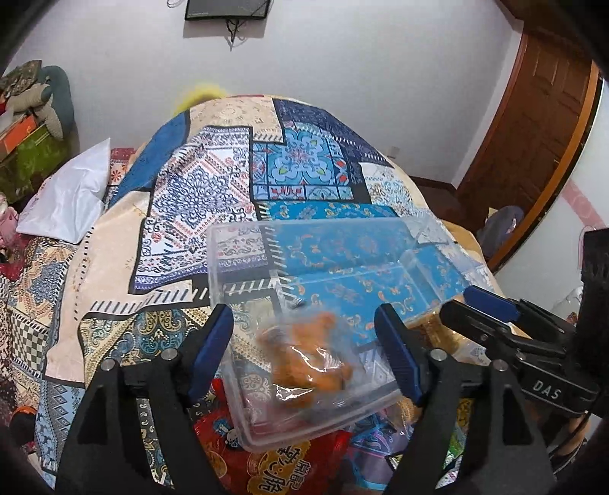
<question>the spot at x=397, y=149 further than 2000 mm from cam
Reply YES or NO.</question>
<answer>NO</answer>
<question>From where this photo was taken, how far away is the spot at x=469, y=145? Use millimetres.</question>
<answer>1574 mm</answer>
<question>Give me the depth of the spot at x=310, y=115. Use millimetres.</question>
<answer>501 mm</answer>
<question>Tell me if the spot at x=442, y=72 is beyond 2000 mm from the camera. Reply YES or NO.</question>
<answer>NO</answer>
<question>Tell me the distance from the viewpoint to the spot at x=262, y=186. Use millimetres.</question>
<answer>393 mm</answer>
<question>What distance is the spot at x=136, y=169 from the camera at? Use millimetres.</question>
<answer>390 mm</answer>
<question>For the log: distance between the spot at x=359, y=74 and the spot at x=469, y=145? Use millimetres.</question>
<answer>1277 mm</answer>
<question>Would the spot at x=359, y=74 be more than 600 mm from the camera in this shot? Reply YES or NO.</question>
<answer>YES</answer>
